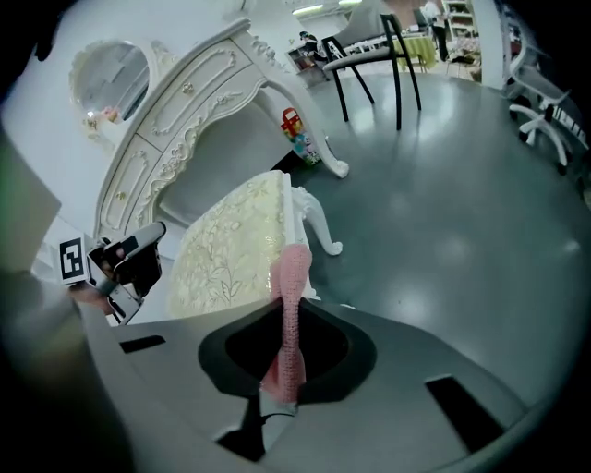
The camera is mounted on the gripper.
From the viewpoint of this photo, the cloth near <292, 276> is 10.6 cm away.
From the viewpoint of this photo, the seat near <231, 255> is 15.4 cm away.
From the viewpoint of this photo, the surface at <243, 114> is 62.3 cm away.
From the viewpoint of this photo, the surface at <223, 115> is 32.5 cm away.
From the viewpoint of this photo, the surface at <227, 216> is 20.0 cm away.
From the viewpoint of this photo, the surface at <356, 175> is 62.1 cm away.
